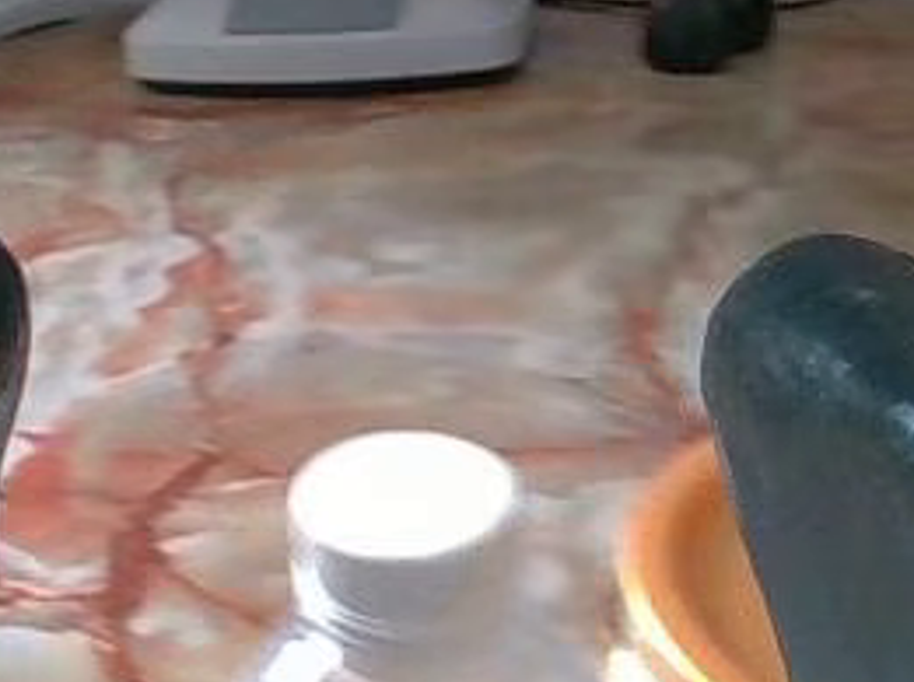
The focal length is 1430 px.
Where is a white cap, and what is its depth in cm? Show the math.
Position in the image: (404, 515)
Opposite edges: (295, 535), (502, 535)
Span in pixels = 502 − 295 = 207 px
True span ≈ 2.5 cm
Depth = focal length × true span / span in pixels = 1430 × 2.5 / 207 = 17.3 cm
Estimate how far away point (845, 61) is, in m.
0.745
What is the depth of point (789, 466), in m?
0.092
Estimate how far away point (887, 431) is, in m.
0.079
